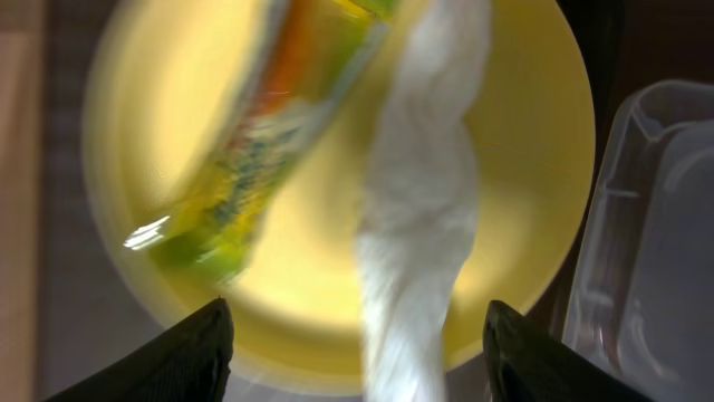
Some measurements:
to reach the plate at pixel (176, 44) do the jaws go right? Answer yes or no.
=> No.
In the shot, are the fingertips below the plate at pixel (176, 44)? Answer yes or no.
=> Yes.
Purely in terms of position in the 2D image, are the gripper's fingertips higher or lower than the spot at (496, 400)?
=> In the 2D image, the gripper's fingertips appear higher than the spot at (496, 400).
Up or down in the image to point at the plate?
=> Needs to go up.
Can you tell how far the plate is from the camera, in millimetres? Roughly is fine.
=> It's 149mm away.
